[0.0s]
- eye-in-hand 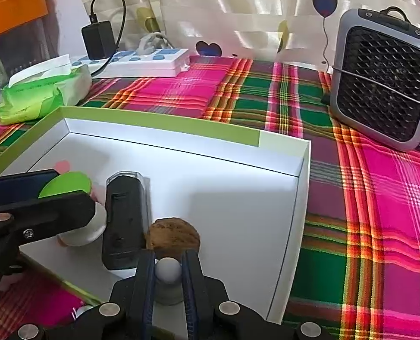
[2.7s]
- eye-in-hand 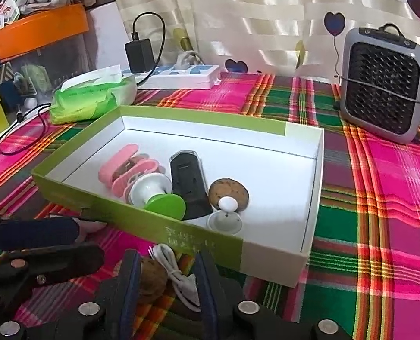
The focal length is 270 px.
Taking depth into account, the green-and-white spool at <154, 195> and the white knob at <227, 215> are 5.3 centimetres apart.
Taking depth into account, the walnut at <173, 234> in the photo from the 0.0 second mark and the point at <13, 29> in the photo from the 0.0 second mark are 54.3 centimetres apart.
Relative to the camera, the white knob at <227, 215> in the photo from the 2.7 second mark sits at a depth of 17.8 centimetres.
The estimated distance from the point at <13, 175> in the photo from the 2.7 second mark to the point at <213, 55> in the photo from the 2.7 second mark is 43.0 centimetres.
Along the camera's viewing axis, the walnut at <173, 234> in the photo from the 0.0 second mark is 13.7 centimetres out.
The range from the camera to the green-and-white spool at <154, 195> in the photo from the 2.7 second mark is 18.4 centimetres.
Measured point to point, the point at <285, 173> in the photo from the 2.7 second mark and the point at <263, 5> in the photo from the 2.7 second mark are 34.9 centimetres apart.
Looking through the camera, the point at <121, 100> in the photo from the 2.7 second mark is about 36.3 centimetres away.
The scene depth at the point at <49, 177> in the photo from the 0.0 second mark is 13.3 centimetres.
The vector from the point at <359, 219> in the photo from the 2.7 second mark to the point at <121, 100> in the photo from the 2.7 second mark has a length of 33.5 centimetres.
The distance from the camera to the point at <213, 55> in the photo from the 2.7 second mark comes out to 51.3 centimetres.
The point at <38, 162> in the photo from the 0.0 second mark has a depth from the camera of 22.2 centimetres.
